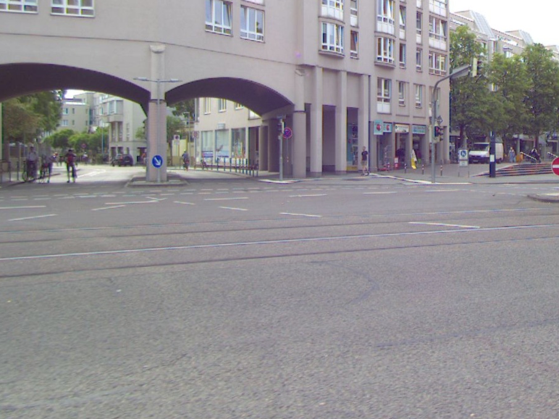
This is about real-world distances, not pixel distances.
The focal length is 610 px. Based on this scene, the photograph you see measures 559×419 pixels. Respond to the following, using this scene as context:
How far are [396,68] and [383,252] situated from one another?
36938 millimetres

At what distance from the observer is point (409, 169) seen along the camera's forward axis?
39.0 meters

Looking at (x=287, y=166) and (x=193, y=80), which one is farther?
(x=287, y=166)

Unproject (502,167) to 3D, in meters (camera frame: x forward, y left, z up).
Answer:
(40.95, -15.62, 2.77)

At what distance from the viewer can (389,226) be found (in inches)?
440

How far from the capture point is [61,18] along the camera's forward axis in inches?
1133

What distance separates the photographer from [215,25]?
33.9 m

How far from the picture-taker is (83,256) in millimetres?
9008

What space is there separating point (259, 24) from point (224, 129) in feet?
73.6

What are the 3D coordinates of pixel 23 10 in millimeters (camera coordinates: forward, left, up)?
(28432, 11305, 8624)

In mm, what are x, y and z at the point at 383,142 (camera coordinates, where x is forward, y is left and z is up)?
(43372, -7593, 4680)

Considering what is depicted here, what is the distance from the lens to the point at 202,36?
31589 mm

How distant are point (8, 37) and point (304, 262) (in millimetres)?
25380

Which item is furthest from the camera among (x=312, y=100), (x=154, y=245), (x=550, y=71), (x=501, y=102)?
(x=550, y=71)

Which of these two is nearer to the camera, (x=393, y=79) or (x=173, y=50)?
(x=173, y=50)

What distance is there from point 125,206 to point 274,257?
954 centimetres

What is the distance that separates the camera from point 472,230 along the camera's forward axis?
34.8 feet

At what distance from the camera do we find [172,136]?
62145 mm

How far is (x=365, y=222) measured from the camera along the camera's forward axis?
11918 millimetres

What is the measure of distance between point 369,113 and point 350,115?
165 centimetres

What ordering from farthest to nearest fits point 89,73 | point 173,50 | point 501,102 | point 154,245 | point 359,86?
point 501,102
point 359,86
point 89,73
point 173,50
point 154,245

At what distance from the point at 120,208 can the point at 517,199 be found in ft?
35.1
